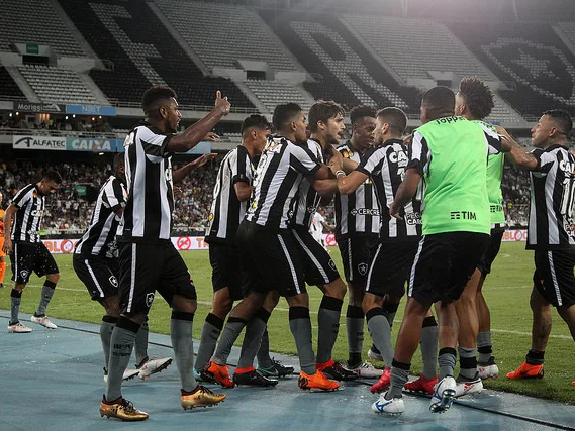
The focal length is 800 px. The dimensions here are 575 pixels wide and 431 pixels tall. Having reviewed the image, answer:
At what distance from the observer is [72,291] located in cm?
1709

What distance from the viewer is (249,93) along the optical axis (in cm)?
5099

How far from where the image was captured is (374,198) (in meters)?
7.30

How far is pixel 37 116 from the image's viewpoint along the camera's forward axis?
4540cm

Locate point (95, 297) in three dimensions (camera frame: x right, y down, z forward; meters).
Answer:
(-1.88, 0.80, 7.79)

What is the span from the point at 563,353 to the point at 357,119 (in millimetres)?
3293

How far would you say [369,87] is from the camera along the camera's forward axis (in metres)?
54.3

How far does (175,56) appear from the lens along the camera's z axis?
2042 inches

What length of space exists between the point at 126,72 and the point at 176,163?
682cm

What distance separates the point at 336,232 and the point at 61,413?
9.98ft

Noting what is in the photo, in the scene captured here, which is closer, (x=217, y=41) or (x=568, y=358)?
(x=568, y=358)

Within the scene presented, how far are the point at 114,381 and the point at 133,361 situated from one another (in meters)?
2.53

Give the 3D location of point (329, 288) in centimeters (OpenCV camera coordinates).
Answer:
(36, 62, 677)

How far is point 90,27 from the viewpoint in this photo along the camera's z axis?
51858 millimetres

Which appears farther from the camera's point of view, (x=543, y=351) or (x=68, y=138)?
(x=68, y=138)

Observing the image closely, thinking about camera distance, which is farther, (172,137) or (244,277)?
(244,277)

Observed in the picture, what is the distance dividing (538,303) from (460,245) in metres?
1.84

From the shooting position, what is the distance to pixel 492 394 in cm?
628

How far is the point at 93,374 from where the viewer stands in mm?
7519

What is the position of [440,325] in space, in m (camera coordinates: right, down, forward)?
(1.16, 0.83, 6.02)

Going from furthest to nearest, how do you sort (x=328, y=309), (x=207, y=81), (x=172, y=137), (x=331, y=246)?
(x=207, y=81) → (x=331, y=246) → (x=328, y=309) → (x=172, y=137)

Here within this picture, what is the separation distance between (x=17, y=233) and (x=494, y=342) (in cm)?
675

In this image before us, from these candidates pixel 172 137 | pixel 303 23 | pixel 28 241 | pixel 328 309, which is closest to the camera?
pixel 172 137
